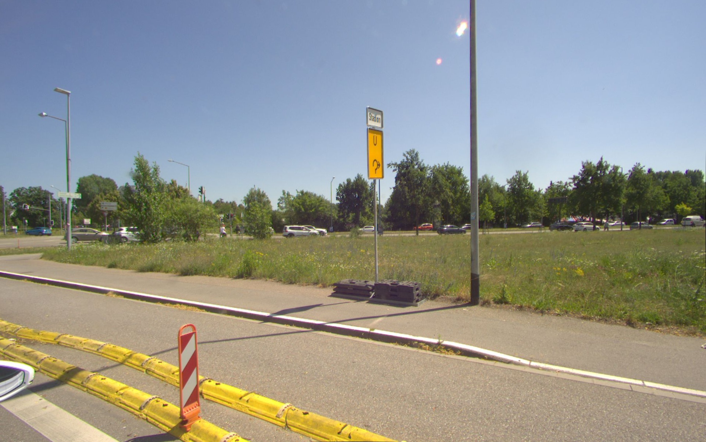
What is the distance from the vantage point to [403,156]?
46319mm

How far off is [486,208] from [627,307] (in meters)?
44.9

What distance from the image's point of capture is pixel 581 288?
700cm

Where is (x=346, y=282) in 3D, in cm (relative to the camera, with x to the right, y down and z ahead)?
(-15, 106, 728)

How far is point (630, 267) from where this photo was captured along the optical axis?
909 centimetres

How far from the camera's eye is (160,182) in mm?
25032

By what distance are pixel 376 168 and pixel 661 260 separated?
7.87 m

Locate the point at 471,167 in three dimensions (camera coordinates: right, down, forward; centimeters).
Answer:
(207, -101, 633)

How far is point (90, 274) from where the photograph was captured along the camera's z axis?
11302 millimetres

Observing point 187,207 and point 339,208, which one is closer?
point 187,207

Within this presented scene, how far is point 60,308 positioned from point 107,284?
2334mm

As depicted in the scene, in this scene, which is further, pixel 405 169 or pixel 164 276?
pixel 405 169

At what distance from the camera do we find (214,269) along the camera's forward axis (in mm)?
10832

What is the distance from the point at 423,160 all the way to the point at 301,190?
91.0ft

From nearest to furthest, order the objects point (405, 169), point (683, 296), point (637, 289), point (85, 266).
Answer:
point (683, 296), point (637, 289), point (85, 266), point (405, 169)

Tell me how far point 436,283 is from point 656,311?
3.38 meters

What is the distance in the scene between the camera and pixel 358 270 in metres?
8.93

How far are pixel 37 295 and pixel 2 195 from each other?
19650 mm

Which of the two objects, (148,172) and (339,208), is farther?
(339,208)

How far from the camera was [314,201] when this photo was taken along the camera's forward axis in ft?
228

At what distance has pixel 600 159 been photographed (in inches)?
2081

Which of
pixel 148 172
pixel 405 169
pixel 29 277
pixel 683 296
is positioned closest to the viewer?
pixel 683 296

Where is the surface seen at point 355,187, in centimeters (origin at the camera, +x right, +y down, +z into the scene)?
(28, -729, 6803)
